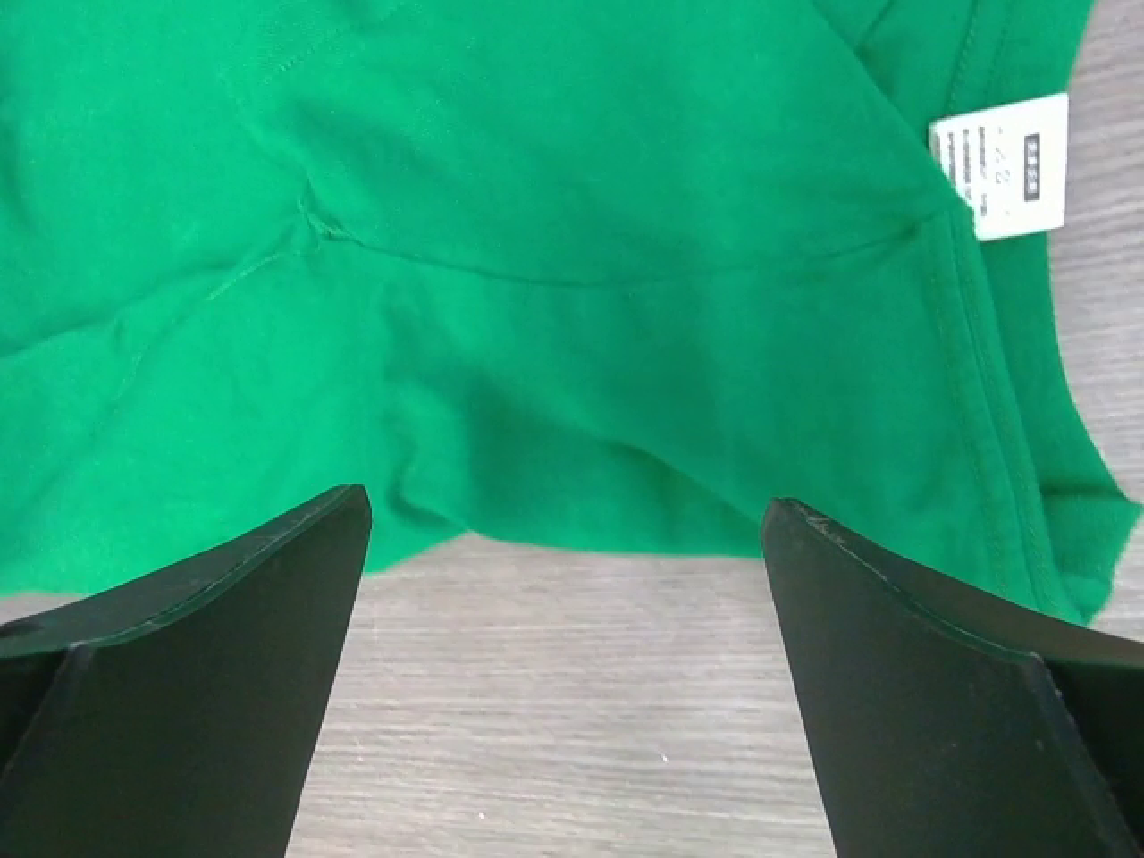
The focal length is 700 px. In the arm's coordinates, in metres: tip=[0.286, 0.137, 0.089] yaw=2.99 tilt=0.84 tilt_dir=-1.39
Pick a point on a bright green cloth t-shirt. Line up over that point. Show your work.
Bright green cloth t-shirt: pixel (597, 276)
Spot straight below the gripper: (642, 469)
Offset right in the picture ≈ -0.014 m
Offset up in the picture ≈ 0.059 m
Picture right, in the arm's axes = (cos(yaw), sin(yaw)) = (cos(2.99), sin(2.99)) = (-0.989, 0.151)
Picture up, in the arm's axes = (-sin(yaw), cos(yaw)) = (-0.151, -0.989)
Move = offset right × picture right + offset up × picture up = -0.014 × (-0.989, 0.151) + 0.059 × (-0.151, -0.989) = (0.005, -0.060) m
New position = tip + move = (0.286, 0.137) + (0.005, -0.060) = (0.291, 0.077) m
Distance to move = √(0.005² + (-0.060)²) = 0.060 m
Lined up already (within 0.02 m)? 0.060 ≥ 0.02, so no
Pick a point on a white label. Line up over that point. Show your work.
White label: pixel (1003, 156)
Spot straight below the gripper: (642, 469)
Offset right in the picture ≈ 0.092 m
Offset up in the picture ≈ 0.084 m
Picture right, in the arm's axes = (cos(yaw), sin(yaw)) = (cos(2.99), sin(2.99)) = (-0.989, 0.151)
Picture up, in the arm's axes = (-sin(yaw), cos(yaw)) = (-0.151, -0.989)
Move = offset right × picture right + offset up × picture up = 0.092 × (-0.989, 0.151) + 0.084 × (-0.151, -0.989) = (-0.104, -0.069) m
New position = tip + move = (0.286, 0.137) + (-0.104, -0.069) = (0.182, 0.068) m
Distance to move = √((-0.104)² + (-0.069)²) = 0.125 m
Lined up already (within 0.02 m)? 0.125 ≥ 0.02, so no
